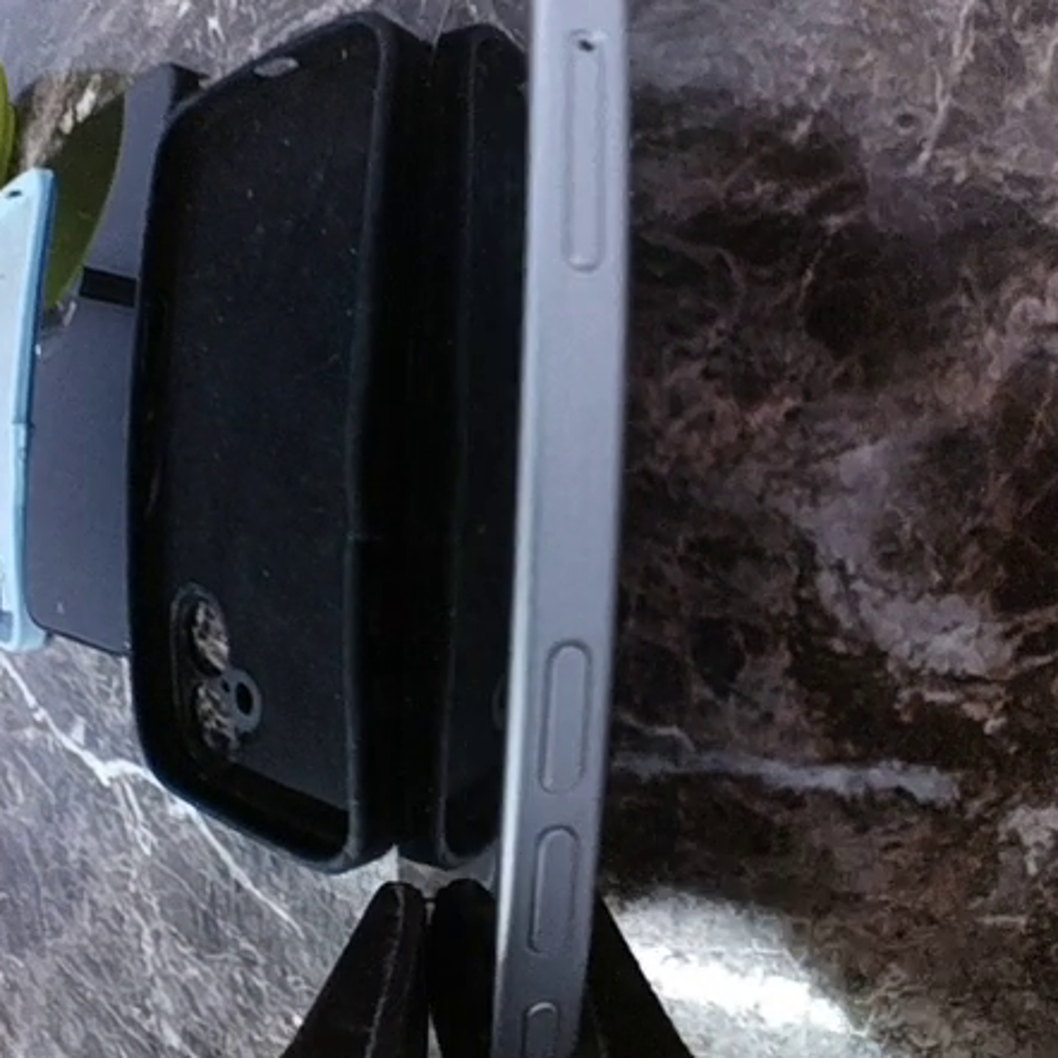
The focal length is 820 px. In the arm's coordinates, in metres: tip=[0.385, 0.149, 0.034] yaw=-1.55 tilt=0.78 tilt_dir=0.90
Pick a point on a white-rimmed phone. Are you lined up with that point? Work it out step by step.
White-rimmed phone: at (578, 140)
Where the gripper would land if lowered straight down: (581, 857)
Error right in the picture ≈ 0.030 m
Error up in the picture ≈ 0.077 m
Picture right, in the arm's axes = (cos(yaw), sin(yaw)) = (cos(-1.55), sin(-1.55)) = (0.021, -1.000)
Picture up, in the arm's axes = (-sin(yaw), cos(yaw)) = (1.000, 0.021)
Move = error right × picture right + error up × picture up = 0.030 × (0.021, -1.000) + 0.077 × (1.000, 0.021) = (0.078, -0.028) m
New position = tip + move = (0.385, 0.149) + (0.078, -0.028) = (0.463, 0.121) m
Distance to move = √(0.078² + (-0.028)²) = 0.083 m
Lined up (within 0.02 m)? 0.083 ≥ 0.02, so no
